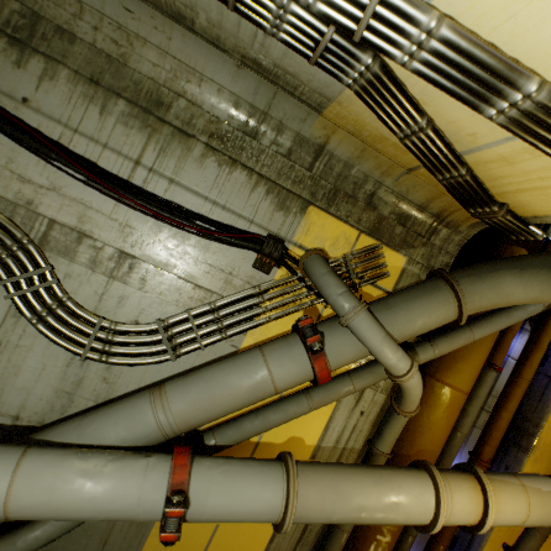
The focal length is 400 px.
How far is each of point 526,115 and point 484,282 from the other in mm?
2064

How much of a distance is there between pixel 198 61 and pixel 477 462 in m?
5.78

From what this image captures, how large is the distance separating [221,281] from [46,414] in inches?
83.3

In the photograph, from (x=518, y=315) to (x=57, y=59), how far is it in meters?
5.32

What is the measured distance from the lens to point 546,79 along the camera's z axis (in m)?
1.98

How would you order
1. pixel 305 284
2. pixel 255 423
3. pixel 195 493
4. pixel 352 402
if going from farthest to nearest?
pixel 352 402, pixel 305 284, pixel 255 423, pixel 195 493

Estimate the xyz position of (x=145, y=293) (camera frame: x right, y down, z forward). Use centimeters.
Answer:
(-127, 19, 403)

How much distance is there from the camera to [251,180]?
13.4 feet

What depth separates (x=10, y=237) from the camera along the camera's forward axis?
373 centimetres

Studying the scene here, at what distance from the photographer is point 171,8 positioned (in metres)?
3.27

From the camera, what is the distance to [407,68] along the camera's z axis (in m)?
2.22

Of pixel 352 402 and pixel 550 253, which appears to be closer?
pixel 550 253

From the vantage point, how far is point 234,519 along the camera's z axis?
3.16m

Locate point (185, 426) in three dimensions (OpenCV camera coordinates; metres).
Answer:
(-0.77, 1.34, 3.51)

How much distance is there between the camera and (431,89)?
254cm

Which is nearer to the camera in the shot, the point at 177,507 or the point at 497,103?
the point at 497,103

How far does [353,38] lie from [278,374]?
2633mm

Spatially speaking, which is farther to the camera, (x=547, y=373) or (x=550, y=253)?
(x=547, y=373)

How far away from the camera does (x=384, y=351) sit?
3.53 meters

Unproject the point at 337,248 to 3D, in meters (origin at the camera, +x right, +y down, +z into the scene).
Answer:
(0.70, -0.29, 4.33)

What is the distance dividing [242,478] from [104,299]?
2127 millimetres

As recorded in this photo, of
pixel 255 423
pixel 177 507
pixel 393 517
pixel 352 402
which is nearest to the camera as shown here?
pixel 177 507

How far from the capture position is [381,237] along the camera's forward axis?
14.5 feet
